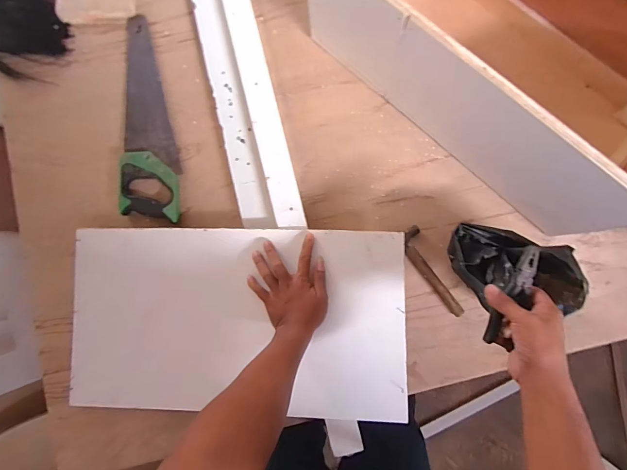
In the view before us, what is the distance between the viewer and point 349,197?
0.678 meters

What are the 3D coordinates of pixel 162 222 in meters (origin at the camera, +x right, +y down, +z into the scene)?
(-0.288, -0.025, 0.673)

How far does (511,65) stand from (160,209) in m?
0.781

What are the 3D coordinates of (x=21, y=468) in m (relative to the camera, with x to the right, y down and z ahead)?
(-0.785, 0.628, 0.972)

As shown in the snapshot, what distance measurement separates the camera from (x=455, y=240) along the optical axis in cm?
58.9

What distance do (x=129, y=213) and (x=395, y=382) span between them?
1.889ft

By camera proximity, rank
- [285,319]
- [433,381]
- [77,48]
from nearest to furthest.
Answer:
1. [285,319]
2. [433,381]
3. [77,48]

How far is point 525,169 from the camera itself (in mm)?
610

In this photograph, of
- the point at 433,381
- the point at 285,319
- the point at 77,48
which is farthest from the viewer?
the point at 77,48

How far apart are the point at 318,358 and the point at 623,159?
0.644m

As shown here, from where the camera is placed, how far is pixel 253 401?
411 millimetres

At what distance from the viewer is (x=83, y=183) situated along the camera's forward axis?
691 mm

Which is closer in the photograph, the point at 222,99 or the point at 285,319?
the point at 285,319

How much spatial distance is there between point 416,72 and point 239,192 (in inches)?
15.65

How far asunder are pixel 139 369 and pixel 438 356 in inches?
22.06

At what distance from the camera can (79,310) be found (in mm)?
637

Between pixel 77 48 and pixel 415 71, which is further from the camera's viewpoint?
pixel 77 48

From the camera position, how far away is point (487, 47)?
0.725 meters

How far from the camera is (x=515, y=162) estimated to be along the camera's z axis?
0.616 meters

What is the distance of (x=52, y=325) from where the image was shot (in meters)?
0.677

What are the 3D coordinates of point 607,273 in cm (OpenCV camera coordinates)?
(54.9, 7.1, 63.4)

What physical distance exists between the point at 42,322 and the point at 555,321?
0.852 m
